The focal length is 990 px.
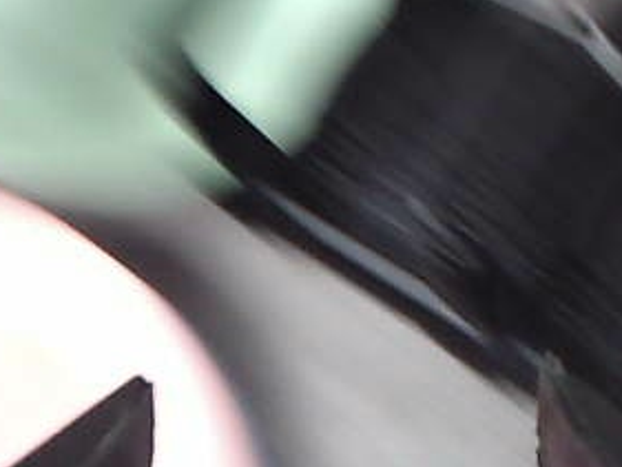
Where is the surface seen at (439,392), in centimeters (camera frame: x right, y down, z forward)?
(3.9, 4.8, 30.5)

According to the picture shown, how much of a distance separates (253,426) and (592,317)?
4.23 inches

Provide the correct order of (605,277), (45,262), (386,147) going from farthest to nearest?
(45,262) → (386,147) → (605,277)

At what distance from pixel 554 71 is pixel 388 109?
5.7 centimetres

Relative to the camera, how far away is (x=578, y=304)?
0.908 feet

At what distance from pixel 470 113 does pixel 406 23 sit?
0.122 feet

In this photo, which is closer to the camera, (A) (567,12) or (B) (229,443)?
(B) (229,443)

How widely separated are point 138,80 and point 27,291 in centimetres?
8.3

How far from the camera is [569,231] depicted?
0.29 m

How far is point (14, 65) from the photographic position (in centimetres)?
28.1

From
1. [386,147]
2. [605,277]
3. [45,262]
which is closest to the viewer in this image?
[605,277]

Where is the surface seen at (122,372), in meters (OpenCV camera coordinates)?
(-0.059, 0.044, 0.322)

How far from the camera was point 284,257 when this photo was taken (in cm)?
32.8

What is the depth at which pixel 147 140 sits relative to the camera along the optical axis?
0.31 metres

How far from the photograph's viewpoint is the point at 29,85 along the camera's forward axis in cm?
28.3

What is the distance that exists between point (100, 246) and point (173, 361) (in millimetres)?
56

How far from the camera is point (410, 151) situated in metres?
0.32

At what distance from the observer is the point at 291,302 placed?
0.32m

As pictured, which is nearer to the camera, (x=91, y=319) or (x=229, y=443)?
(x=229, y=443)

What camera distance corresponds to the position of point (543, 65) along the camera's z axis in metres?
0.33

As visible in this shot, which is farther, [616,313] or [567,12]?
[567,12]

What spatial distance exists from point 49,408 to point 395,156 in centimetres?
13.6

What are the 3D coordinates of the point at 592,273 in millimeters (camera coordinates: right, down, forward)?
(78, 11, 277)
